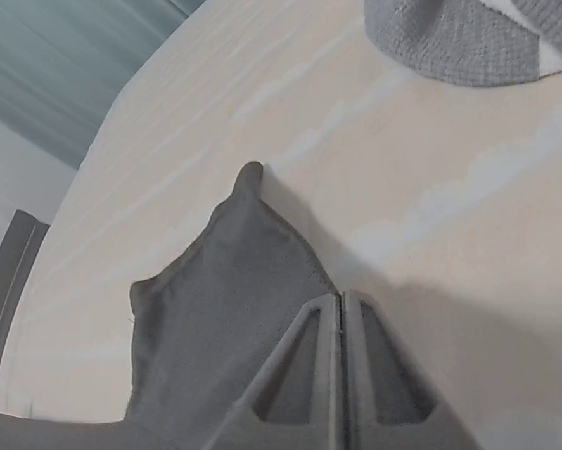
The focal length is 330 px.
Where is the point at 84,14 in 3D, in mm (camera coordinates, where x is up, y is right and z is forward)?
(917, -987, 1247)

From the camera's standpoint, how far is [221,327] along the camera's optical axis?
0.16 meters

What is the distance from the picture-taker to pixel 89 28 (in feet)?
4.30

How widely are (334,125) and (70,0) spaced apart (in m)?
1.74

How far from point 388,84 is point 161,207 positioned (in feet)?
0.78

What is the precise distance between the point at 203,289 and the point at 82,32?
1.77 m

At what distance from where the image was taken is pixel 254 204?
0.17 meters

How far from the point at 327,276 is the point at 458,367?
0.191 ft

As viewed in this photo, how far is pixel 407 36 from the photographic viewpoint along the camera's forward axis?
0.12 meters

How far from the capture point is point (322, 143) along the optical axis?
0.17 m

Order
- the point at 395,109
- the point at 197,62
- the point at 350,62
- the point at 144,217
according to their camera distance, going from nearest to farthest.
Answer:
the point at 395,109 < the point at 350,62 < the point at 144,217 < the point at 197,62

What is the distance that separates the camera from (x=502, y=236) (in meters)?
0.09

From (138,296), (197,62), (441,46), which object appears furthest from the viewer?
(197,62)

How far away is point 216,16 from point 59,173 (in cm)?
220.2

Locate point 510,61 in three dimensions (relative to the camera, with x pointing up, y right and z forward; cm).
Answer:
(5.7, 8.6, 9.2)

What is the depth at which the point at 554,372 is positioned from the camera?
70 millimetres

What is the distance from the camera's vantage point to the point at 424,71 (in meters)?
0.12

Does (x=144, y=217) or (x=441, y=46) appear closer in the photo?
(x=441, y=46)

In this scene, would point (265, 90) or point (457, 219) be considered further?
point (265, 90)

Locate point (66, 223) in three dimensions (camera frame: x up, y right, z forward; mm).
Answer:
(-21, -509, 735)

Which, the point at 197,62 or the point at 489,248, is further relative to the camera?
the point at 197,62

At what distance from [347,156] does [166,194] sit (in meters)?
0.21

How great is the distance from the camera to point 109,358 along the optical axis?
0.27 meters
